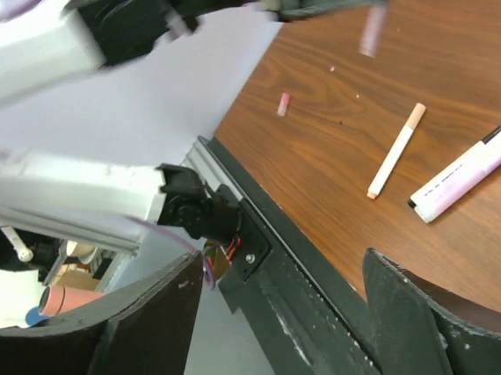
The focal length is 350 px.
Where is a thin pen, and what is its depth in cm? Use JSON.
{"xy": [395, 150], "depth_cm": 40.2}
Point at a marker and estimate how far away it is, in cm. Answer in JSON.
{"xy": [471, 171], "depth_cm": 32.7}
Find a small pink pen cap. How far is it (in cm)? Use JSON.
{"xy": [283, 104], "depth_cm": 58.8}
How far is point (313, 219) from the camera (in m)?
0.469
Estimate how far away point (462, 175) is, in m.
0.331
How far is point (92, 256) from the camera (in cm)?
107.9
